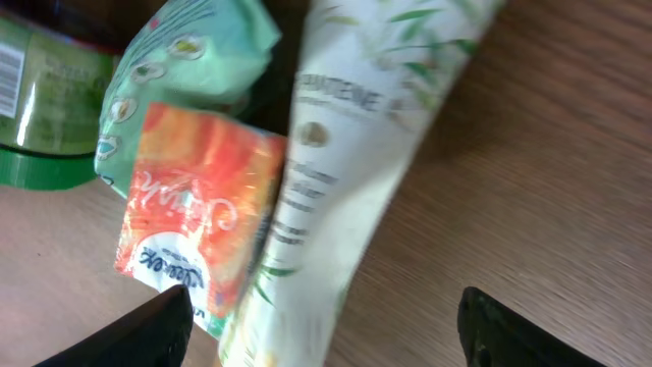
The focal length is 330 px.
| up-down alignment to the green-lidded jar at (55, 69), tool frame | 5.6 cm up |
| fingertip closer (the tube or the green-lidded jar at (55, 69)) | The tube |
